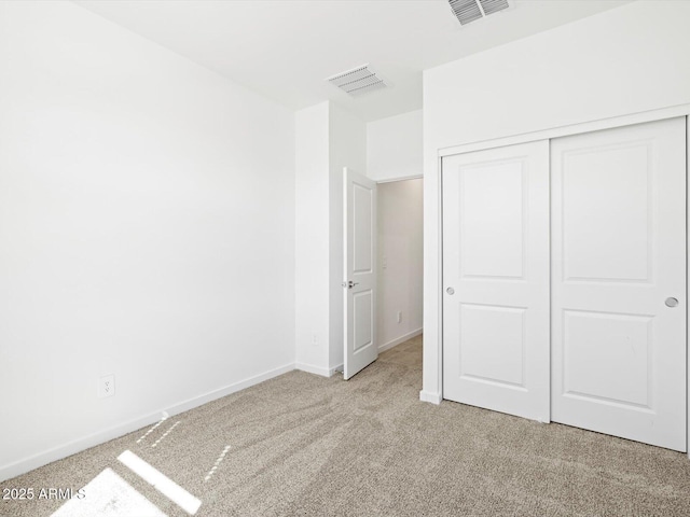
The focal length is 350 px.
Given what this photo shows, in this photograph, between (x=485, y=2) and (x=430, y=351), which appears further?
(x=430, y=351)

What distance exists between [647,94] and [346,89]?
2220 millimetres

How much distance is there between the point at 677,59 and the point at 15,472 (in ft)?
14.3

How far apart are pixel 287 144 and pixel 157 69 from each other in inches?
53.3

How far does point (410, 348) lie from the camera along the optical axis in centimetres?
453

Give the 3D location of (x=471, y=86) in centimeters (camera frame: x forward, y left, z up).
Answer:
(272, -97, 132)

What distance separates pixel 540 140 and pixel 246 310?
272 centimetres

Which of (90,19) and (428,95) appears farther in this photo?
(428,95)

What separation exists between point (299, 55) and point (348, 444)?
111 inches

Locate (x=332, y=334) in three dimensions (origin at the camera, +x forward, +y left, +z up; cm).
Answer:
(359, 13, -77)

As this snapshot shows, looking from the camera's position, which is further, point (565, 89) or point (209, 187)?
point (209, 187)

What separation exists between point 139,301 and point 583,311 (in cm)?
304

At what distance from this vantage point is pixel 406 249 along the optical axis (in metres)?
5.09

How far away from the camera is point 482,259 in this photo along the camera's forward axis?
8.95 feet

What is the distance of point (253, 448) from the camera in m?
2.16

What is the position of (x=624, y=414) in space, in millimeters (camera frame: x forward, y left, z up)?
(2254, -1779, -991)

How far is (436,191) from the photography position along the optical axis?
2.88 meters

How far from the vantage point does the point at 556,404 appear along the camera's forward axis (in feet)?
8.13

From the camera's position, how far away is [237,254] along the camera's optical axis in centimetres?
316

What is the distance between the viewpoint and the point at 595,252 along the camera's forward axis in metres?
2.33

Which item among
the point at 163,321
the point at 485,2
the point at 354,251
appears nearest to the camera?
the point at 485,2

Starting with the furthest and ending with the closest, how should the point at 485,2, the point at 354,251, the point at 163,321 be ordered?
the point at 354,251
the point at 163,321
the point at 485,2

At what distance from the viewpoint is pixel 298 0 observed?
2.15 meters
